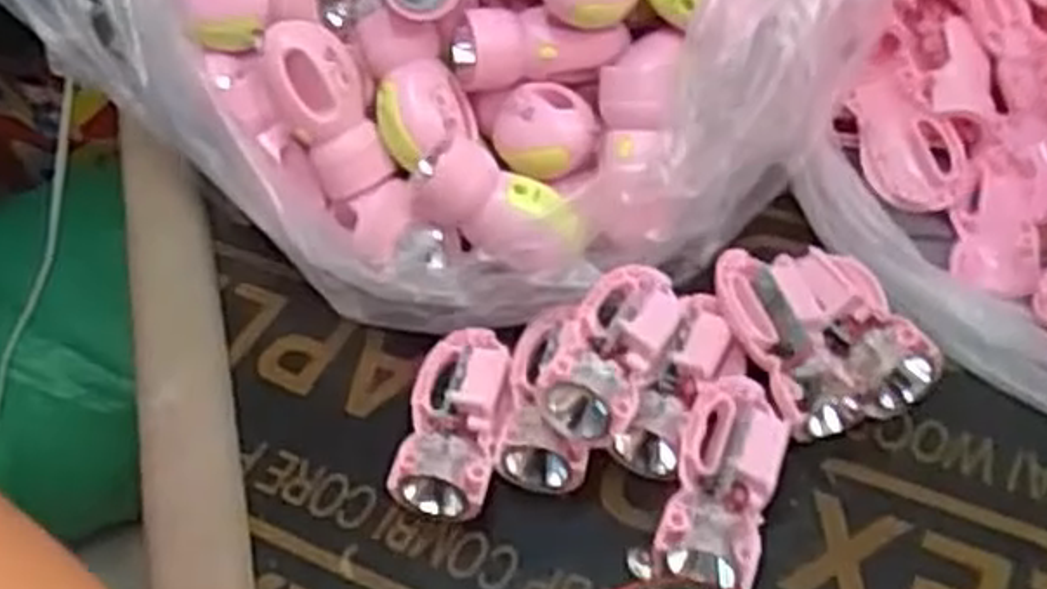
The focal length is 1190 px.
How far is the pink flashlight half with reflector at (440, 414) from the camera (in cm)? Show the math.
Edge pixels: (484, 330), (430, 519)
Physical size ~ 6.6 cm
Apparent size = sqrt((484 - 430)**2 + (519 - 330)**2) = 197 px
Distance from the camera = focal length * physical size / apparent size = 1190 * 6.6 / 197 = 39.9 cm
